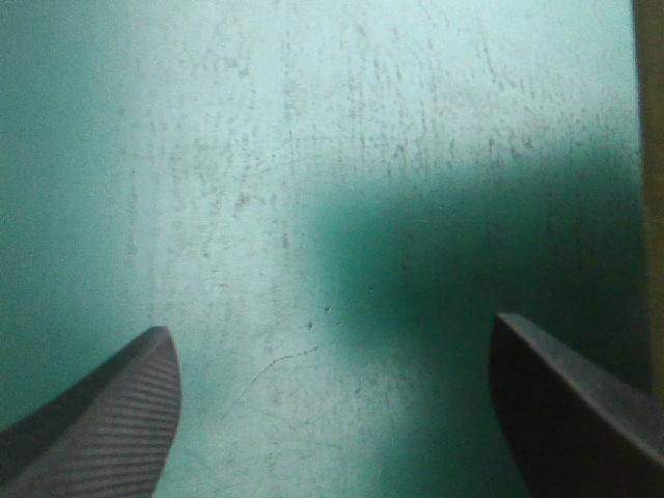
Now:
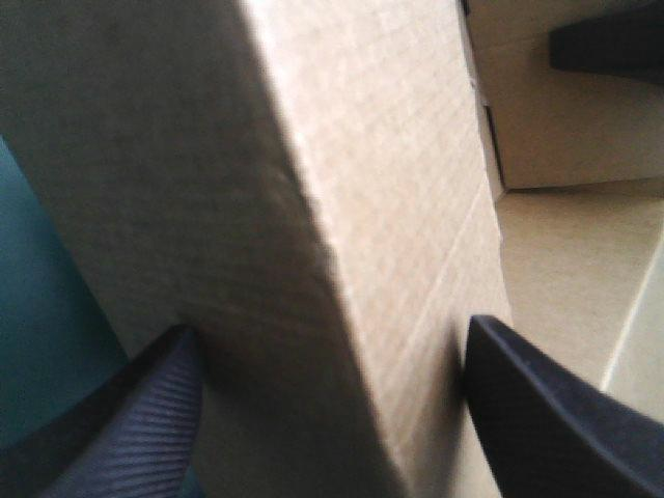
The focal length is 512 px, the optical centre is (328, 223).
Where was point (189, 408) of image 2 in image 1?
on the gripper
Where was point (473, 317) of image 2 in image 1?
on the gripper
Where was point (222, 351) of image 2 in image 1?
moved
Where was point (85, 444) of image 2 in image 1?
on the gripper
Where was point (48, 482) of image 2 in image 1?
on the gripper
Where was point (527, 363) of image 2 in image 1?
on the gripper
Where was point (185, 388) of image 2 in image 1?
on the gripper
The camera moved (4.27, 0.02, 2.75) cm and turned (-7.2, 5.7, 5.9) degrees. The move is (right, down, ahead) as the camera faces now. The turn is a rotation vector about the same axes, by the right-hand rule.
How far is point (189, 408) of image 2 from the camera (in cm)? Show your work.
In image 1: it moves with the camera, so can't triangulate
Depth: about 10.8 cm
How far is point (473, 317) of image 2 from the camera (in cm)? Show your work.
In image 1: it moves with the camera, so can't triangulate
Depth: about 11.5 cm
